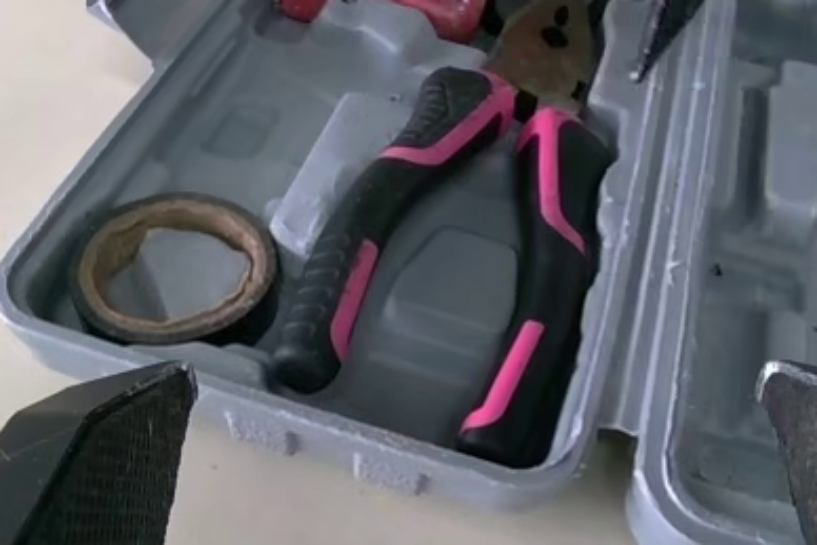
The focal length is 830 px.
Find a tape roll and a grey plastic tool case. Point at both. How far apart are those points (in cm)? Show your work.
Tape roll: pixel (110, 251), depth: about 17.6 cm
Grey plastic tool case: pixel (761, 142), depth: about 21.6 cm
Difference in the image plane: about 15.9 cm
Depth difference = 21.6 - 17.6 = 4.0 cm
Distance = sqrt(difference in the image plane^2 + depth difference^2) = sqrt(15.9^2 + 4.0^2) = 16.4 cm
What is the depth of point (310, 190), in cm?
19.0
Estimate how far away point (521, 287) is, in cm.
18.1
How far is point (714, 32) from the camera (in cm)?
23.2
